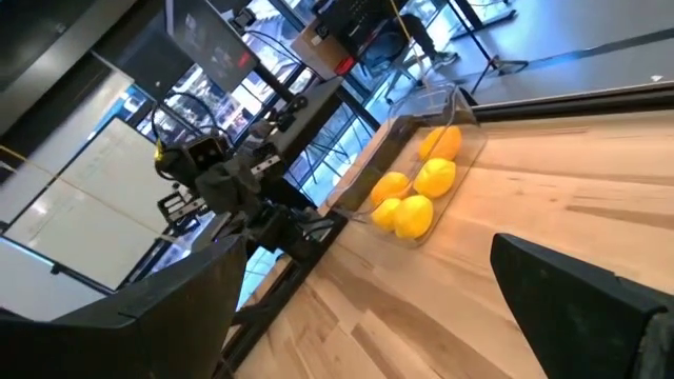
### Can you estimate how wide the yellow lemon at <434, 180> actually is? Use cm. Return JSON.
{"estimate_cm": 4.9}

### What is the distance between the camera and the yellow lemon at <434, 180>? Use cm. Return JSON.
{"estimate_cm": 51.8}

